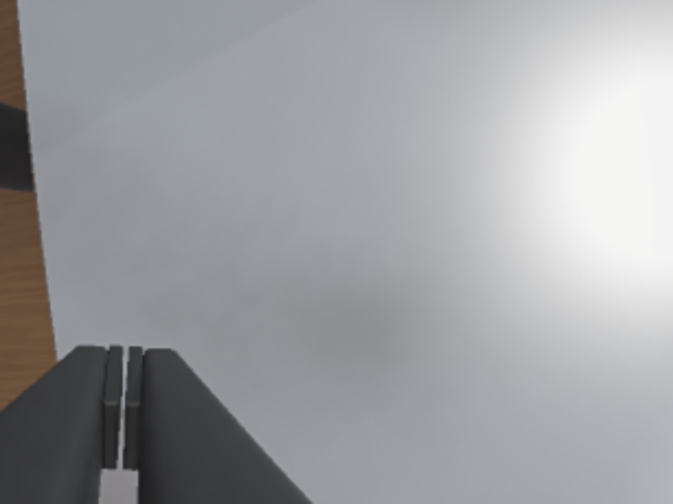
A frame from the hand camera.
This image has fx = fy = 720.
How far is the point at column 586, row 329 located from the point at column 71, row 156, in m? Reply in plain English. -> A string stretched from the point at column 586, row 329 to the point at column 71, row 156 would measure 0.184 m.
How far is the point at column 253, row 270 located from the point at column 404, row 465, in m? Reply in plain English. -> A string stretched from the point at column 253, row 270 to the point at column 404, row 465 would measure 0.081 m.
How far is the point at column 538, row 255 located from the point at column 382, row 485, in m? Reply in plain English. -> A string stretched from the point at column 538, row 255 to the point at column 382, row 485 would measure 0.089 m.
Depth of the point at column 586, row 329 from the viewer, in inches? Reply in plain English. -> The camera sees the point at column 586, row 329 at a depth of 8.8 in.
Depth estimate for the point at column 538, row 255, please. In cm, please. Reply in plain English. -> Along the camera's viewing axis, the point at column 538, row 255 is 22.5 cm out.
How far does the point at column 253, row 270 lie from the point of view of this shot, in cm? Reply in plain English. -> In camera coordinates, the point at column 253, row 270 has a depth of 23.3 cm.
